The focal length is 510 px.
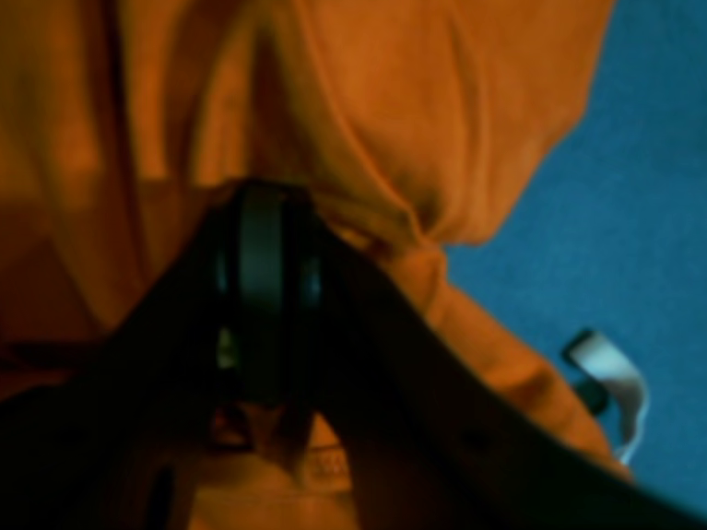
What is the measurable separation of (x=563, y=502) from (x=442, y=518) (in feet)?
0.04

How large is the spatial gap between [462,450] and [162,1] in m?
0.10

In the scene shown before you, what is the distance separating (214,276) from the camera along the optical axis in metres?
0.09

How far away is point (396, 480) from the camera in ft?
0.23

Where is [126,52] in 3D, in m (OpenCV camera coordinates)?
(-0.050, -0.047, 0.103)

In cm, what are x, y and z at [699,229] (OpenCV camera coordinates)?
(8.0, -0.8, 13.2)

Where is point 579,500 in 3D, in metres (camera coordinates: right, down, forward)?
(0.022, 0.023, 0.054)

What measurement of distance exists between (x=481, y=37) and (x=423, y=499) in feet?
0.32

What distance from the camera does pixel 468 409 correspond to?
6.5 cm

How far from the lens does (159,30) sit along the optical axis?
10.3 centimetres

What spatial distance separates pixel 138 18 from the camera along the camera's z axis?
0.10 meters

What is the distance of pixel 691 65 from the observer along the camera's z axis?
0.12 metres

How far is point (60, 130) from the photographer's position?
0.349 ft

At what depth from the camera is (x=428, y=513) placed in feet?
0.21

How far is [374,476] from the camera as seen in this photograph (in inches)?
3.14

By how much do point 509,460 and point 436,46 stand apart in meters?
0.09
